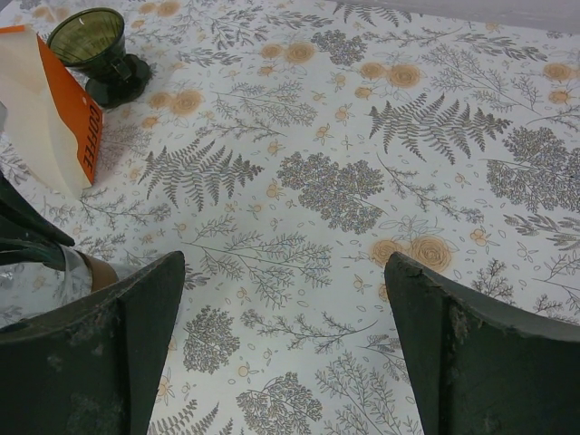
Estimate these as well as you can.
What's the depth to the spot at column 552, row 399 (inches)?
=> It's about 2.3 inches away.
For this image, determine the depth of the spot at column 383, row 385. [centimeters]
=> 30.6 centimeters from the camera.
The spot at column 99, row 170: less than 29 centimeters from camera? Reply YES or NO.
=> NO
